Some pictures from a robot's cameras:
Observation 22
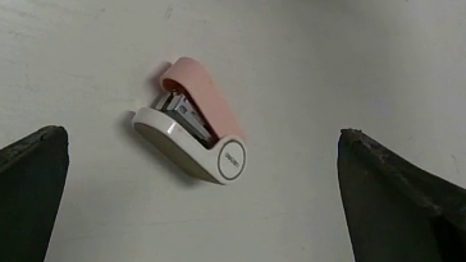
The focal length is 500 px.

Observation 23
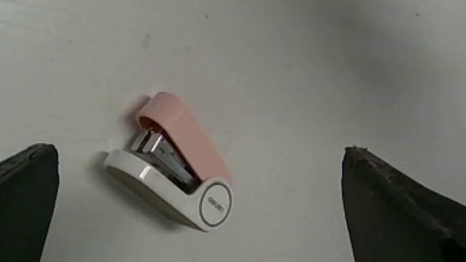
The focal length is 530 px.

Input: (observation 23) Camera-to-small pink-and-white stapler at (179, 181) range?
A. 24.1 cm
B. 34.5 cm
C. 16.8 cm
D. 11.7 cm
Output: A. 24.1 cm
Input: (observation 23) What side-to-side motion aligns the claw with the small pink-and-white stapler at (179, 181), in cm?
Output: left: 1.1 cm
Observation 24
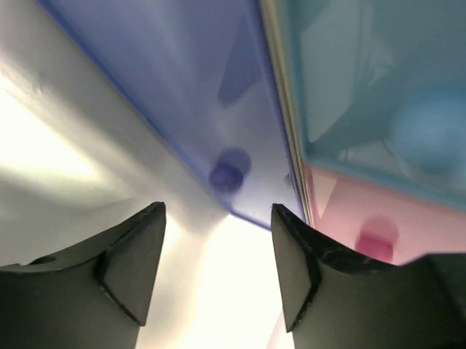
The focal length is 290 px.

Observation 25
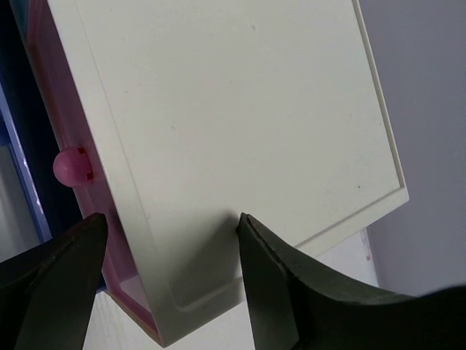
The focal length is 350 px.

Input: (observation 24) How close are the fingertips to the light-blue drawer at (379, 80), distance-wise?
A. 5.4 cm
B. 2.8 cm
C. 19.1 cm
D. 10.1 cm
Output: D. 10.1 cm
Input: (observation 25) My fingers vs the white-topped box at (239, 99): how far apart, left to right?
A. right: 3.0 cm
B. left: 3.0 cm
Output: A. right: 3.0 cm
